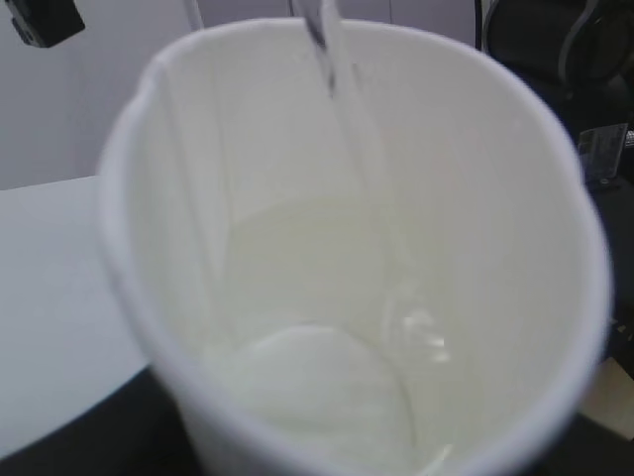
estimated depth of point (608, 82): 333 mm
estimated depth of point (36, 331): 427 mm
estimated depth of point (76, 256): 502 mm
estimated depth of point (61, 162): 664 mm
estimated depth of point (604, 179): 389 mm
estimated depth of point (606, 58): 318 mm
